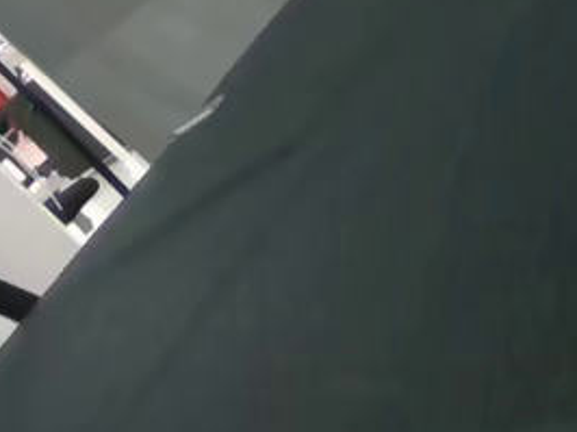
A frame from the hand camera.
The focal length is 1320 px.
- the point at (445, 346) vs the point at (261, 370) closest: the point at (445, 346)
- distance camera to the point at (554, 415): 10 inches
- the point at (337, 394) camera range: 13 inches
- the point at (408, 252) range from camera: 15 inches
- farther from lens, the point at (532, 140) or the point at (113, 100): the point at (113, 100)
